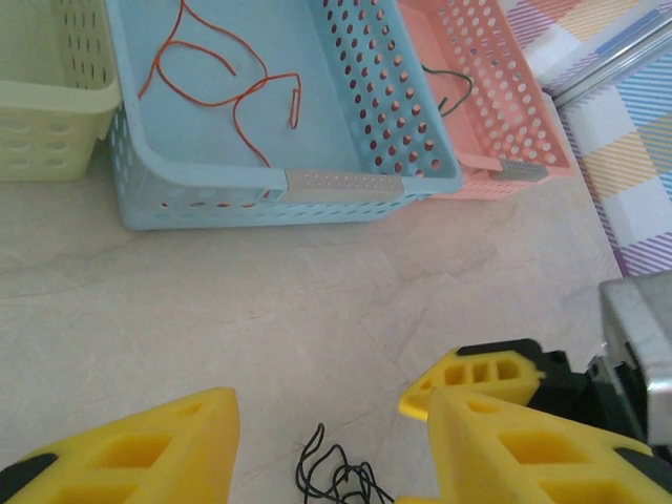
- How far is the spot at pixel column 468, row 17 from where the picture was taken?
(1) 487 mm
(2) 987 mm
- (1) 487 mm
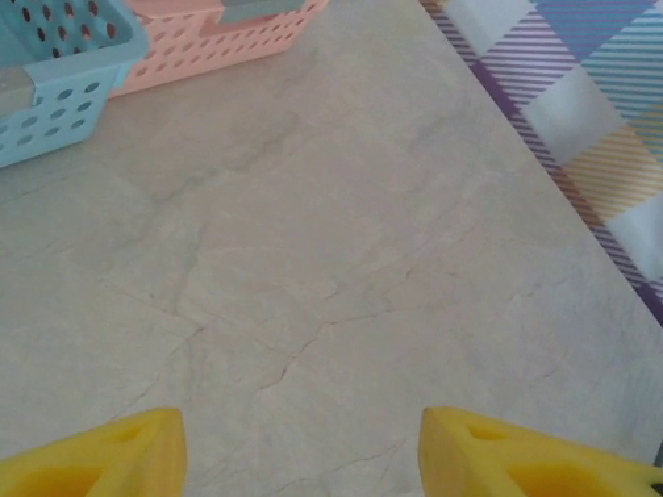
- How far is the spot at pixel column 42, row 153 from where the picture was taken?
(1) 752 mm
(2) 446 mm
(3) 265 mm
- (3) 265 mm
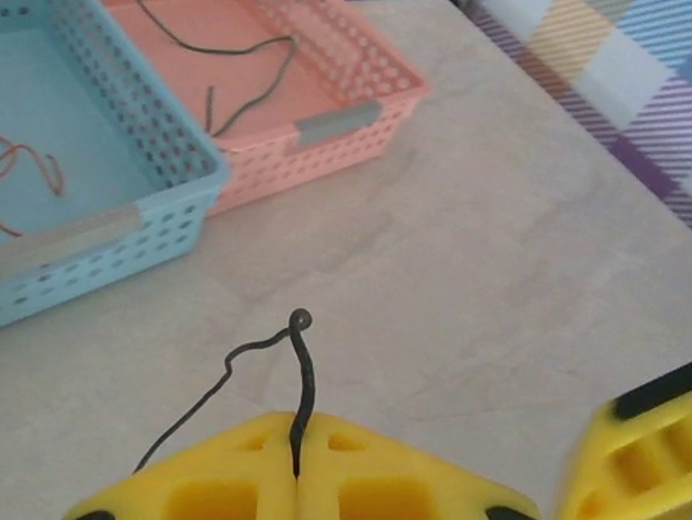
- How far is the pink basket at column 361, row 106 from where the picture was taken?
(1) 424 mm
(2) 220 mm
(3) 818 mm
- (1) 424 mm
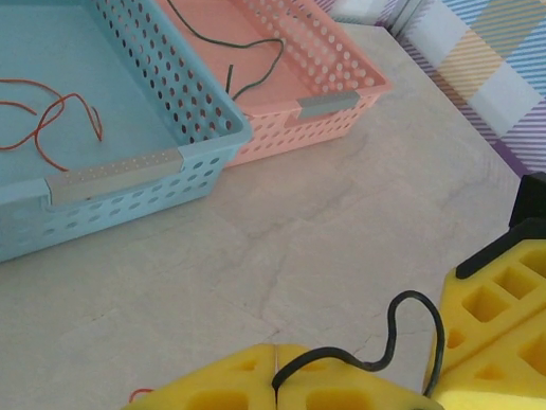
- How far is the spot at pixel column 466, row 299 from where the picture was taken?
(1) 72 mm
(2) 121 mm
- (2) 121 mm
